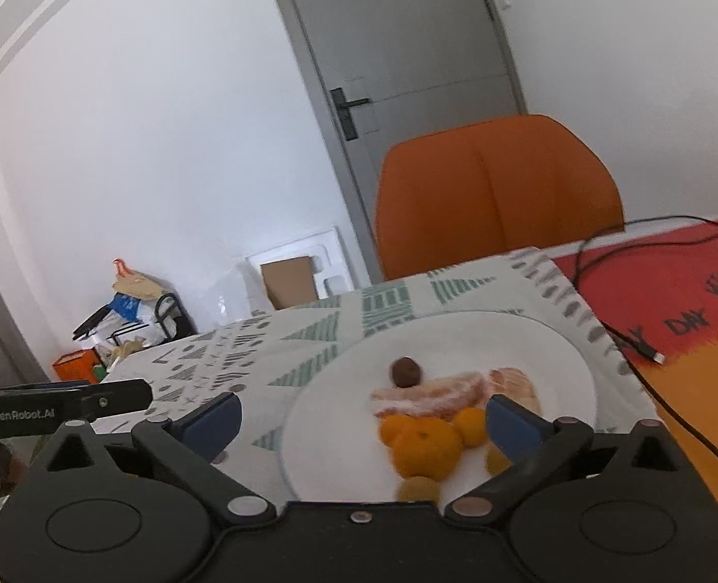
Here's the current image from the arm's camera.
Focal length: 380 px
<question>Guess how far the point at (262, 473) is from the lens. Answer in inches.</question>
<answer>10.2 inches</answer>
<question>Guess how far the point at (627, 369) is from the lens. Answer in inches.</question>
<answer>8.4 inches</answer>
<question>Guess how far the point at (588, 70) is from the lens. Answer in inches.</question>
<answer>33.0 inches</answer>
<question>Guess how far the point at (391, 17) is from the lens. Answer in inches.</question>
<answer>51.2 inches</answer>
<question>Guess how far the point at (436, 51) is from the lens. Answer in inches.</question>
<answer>53.3 inches</answer>
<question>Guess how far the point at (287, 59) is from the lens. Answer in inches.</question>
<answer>55.3 inches</answer>
